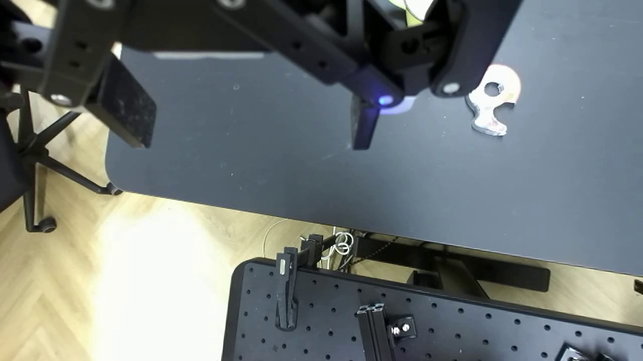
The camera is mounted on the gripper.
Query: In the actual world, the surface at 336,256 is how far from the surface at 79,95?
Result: 50.0 cm
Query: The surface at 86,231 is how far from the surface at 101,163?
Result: 30.5 cm
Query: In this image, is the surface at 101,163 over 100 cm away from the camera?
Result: yes
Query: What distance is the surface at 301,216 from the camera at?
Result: 55.7 cm
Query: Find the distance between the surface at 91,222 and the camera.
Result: 160.2 cm
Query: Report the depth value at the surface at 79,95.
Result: 11.3 cm
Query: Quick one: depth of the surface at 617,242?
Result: 45.0 cm
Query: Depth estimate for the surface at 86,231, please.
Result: 160.6 cm
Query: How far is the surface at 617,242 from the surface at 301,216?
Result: 40.5 cm
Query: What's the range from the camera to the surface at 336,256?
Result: 58.0 cm
